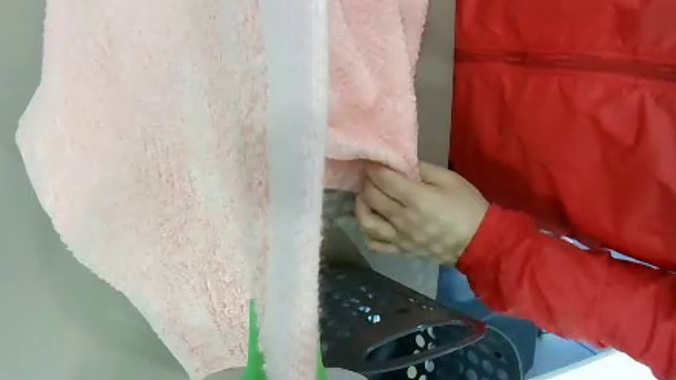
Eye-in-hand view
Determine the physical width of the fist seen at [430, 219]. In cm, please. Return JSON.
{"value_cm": 11.2}
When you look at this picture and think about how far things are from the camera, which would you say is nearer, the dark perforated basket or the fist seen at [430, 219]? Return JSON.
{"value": "dark perforated basket"}
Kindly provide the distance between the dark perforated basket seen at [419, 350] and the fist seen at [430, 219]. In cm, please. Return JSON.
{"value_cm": 12.2}
